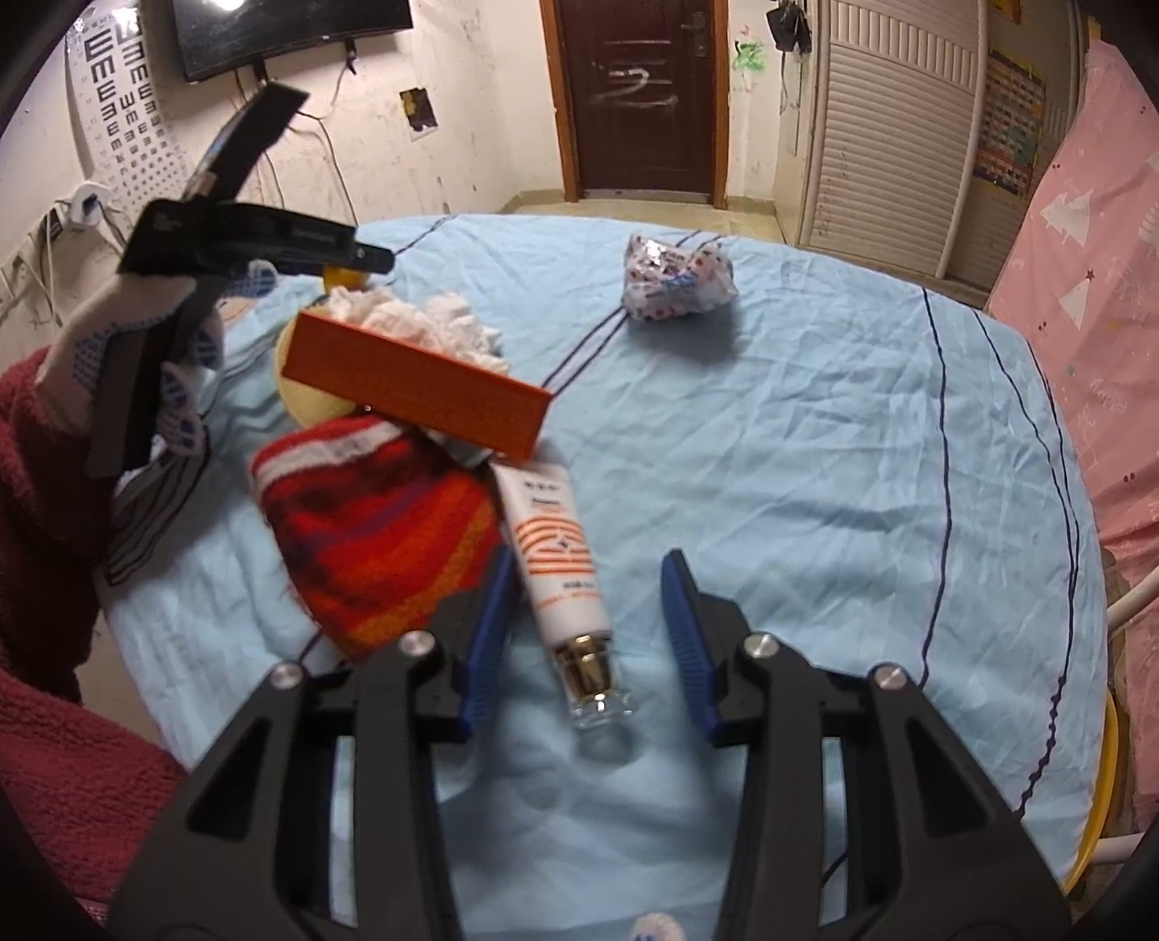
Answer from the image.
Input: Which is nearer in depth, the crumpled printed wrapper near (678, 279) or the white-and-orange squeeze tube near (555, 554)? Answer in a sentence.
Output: Measured from the camera, the closer of the crumpled printed wrapper near (678, 279) and the white-and-orange squeeze tube near (555, 554) is the white-and-orange squeeze tube.
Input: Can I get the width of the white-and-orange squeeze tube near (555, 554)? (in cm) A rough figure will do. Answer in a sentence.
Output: From the image, the width of the white-and-orange squeeze tube near (555, 554) is estimated at 2 centimeters.
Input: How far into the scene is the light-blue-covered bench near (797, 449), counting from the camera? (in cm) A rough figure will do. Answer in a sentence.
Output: The range from the camera to the light-blue-covered bench near (797, 449) is 15 centimeters.
